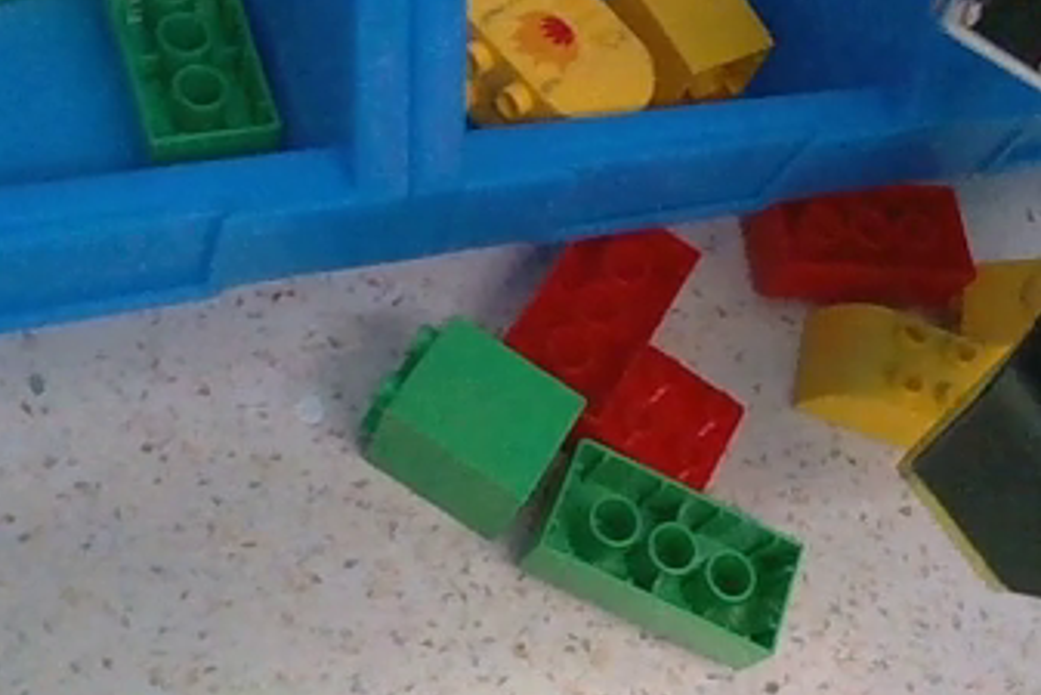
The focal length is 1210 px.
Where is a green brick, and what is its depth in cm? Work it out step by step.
Pixel: (464, 424)
Opposite edges: (395, 374), (544, 475)
Apparent span = √((544 − 395)² + (475 − 374)²) = 180 px
True span ≈ 4.1 cm
Distance from the camera = focal length × true span ÷ apparent span = 1210 × 4.1 ÷ 180 = 27.6 cm
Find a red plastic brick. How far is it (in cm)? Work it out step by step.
Pixel: (610, 288)
Opposite edges: (554, 264), (653, 332)
Apparent span = √((653 − 554)² + (332 − 264)²) = 120 px
True span ≈ 3.1 cm
Distance from the camera = focal length × true span ÷ apparent span = 1210 × 3.1 ÷ 120 = 31.3 cm
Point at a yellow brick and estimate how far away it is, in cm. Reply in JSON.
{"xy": [684, 7], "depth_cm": 34.2}
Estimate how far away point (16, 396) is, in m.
0.279
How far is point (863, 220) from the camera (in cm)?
35.5
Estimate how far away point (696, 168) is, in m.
0.305
